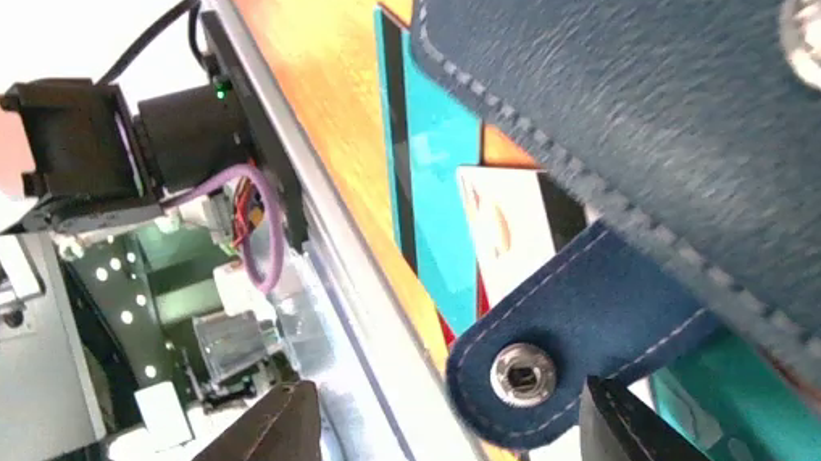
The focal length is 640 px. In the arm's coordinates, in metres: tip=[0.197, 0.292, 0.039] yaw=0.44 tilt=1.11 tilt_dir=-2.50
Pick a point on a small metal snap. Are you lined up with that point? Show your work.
Small metal snap: pixel (523, 376)
Where the gripper would land if lowered vertically: (466, 407)
Error right in the image ~ 0.004 m
Error up in the image ~ 0.008 m
Image right, in the arm's axes = (cos(yaw), sin(yaw)) = (cos(0.44), sin(0.44)) = (0.905, 0.426)
Image up, in the arm's axes = (-sin(yaw), cos(yaw)) = (-0.426, 0.905)
Move = error right * image right + error up * image up = 0.004 * (0.905, 0.426) + 0.008 * (-0.426, 0.905) = (0.000, 0.009) m
Goal = tip + move = (0.197, 0.292) + (0.000, 0.009) = (0.197, 0.301) m
Length of the move = sqrt(0.000**2 + 0.009**2) = 0.009 m
Lined up (within 0.02 m)? 0.009 < 0.02, so yes
